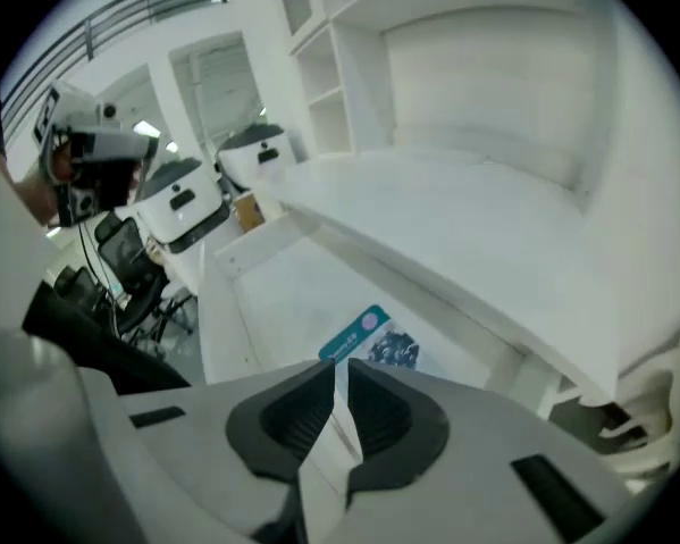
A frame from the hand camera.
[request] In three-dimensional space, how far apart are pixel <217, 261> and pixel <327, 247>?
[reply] Roughly 26.9 centimetres
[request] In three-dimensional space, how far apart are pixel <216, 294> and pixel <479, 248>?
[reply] Roughly 36.5 centimetres
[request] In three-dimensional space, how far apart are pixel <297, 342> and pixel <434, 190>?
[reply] Roughly 32.8 centimetres
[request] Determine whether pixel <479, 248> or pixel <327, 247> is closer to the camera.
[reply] Pixel <479, 248>
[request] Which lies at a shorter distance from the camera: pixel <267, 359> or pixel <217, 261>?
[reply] Pixel <267, 359>
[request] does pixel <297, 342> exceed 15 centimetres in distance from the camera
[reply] Yes
